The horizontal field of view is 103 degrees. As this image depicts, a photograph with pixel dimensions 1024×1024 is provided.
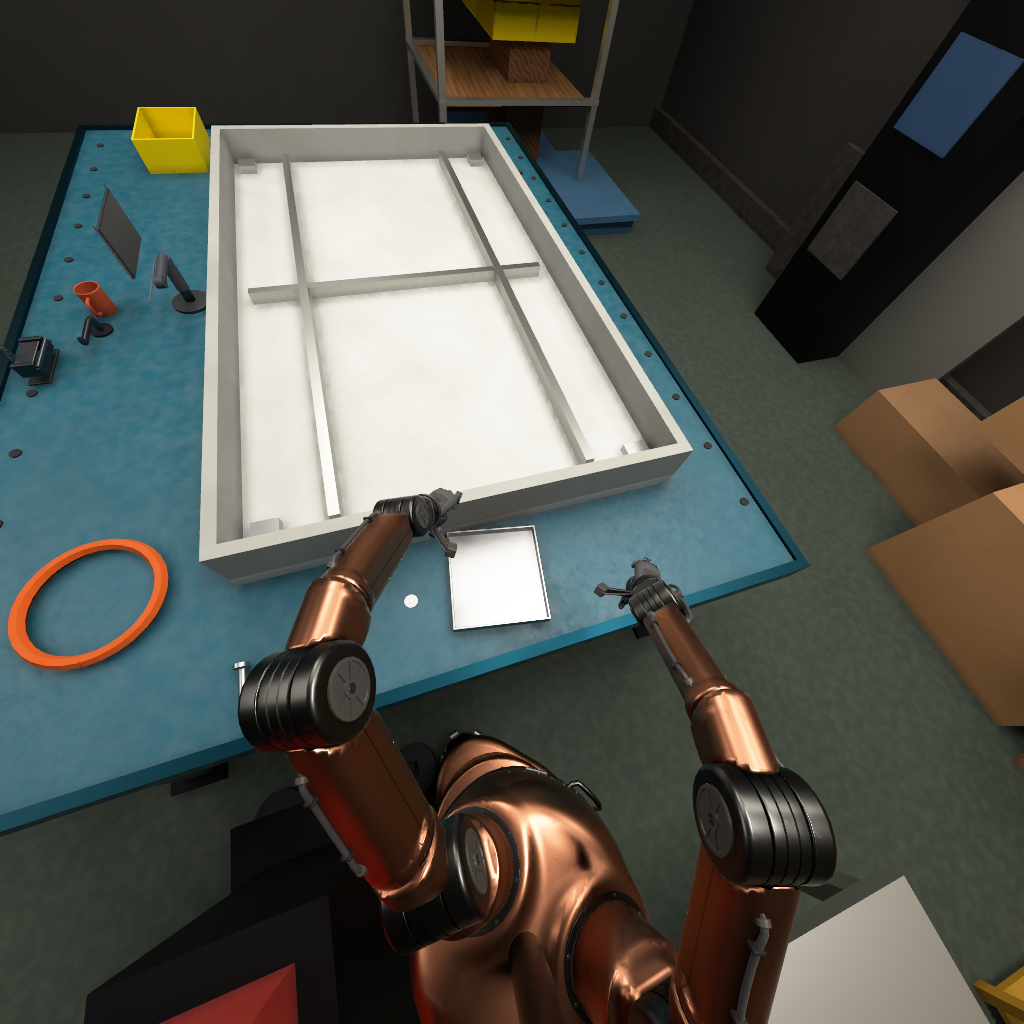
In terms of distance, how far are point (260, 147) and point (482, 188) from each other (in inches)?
41.91

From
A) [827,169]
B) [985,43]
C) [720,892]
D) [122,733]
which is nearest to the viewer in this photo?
[720,892]

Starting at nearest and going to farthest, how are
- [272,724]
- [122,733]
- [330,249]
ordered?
[272,724] → [122,733] → [330,249]

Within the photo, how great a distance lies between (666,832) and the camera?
5.276 feet

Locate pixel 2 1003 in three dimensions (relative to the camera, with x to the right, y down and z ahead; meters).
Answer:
(-1.572, 1.517, 1.240)

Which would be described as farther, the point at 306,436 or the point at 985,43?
the point at 985,43

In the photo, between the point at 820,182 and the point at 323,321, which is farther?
the point at 820,182

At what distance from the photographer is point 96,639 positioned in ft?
3.18

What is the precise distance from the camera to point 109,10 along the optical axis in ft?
10.31

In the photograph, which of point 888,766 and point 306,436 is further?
point 888,766

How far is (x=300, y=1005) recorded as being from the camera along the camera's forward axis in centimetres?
64.6

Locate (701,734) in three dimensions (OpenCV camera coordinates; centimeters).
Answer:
(21.3, 25.0, 45.2)

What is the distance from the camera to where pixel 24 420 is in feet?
4.03

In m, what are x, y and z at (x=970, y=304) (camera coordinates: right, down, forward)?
(2.741, -1.240, 2.402)

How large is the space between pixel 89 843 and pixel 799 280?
15.843 ft

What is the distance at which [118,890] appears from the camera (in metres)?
1.38

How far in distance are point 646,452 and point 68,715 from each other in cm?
154.6

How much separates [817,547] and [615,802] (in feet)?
5.87

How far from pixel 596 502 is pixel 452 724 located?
1153 mm

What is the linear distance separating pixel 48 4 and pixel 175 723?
18.201 feet

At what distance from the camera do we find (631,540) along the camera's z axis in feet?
4.07

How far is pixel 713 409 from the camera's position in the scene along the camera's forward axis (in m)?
2.75

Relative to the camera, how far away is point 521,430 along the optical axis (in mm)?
1343
